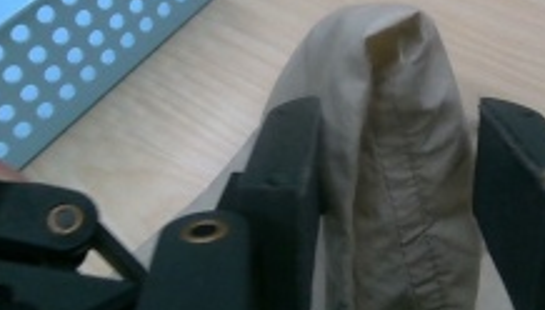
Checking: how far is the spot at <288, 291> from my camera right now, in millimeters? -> Around 73 millimeters.
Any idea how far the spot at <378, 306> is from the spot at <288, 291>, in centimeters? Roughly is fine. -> Straight line: 4 centimeters.
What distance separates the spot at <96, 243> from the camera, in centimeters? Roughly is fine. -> The depth is 10 centimeters.
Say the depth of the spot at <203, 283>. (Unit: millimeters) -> Depth: 59 millimeters.
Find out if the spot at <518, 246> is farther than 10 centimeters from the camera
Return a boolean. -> false
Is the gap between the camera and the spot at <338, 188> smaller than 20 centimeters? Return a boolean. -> true
